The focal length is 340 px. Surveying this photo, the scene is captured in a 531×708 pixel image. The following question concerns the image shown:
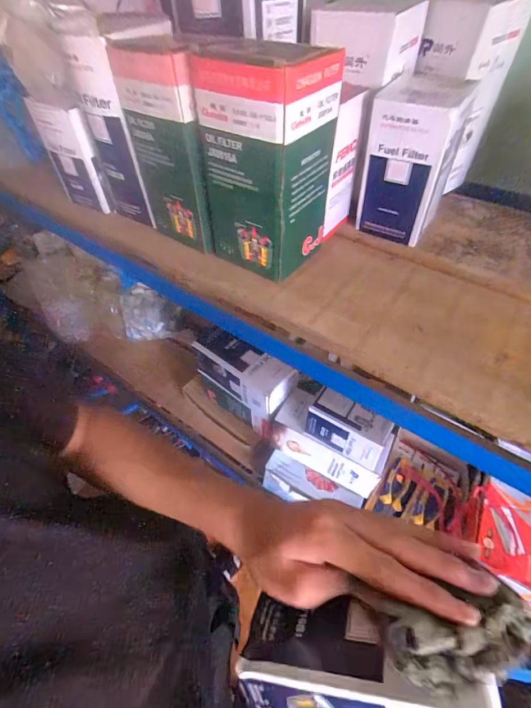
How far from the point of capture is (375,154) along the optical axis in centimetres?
39.1

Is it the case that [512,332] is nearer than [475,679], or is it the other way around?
[475,679]

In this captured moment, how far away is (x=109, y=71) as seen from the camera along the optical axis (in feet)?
1.110

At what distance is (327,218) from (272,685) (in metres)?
0.443

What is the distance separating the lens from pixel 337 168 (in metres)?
0.390

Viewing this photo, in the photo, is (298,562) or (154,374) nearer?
(298,562)

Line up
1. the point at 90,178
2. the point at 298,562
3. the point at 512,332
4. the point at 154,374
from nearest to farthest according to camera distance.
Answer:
the point at 298,562
the point at 512,332
the point at 90,178
the point at 154,374

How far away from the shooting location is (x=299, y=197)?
13.54 inches

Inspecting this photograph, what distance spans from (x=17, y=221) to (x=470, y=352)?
136.1 cm

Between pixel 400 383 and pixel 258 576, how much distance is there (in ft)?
0.667

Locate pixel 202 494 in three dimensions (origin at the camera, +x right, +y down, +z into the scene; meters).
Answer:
(-0.060, 0.132, 0.325)

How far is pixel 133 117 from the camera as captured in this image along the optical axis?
36.1 centimetres

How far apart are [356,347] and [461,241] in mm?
247

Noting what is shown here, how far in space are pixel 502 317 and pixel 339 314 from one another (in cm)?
17.2

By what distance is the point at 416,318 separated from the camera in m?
0.361

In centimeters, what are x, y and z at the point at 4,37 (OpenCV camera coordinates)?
(-40.9, -49.7, 51.9)

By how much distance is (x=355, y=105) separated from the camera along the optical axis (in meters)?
0.362

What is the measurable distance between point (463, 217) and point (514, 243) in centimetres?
7.7

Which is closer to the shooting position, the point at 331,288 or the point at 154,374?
the point at 331,288

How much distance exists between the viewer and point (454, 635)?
0.199 meters

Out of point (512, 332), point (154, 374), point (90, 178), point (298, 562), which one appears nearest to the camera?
point (298, 562)

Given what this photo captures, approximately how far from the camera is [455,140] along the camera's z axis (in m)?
0.368

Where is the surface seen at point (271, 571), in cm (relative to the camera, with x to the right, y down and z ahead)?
(0.4, 16.5, 26.3)
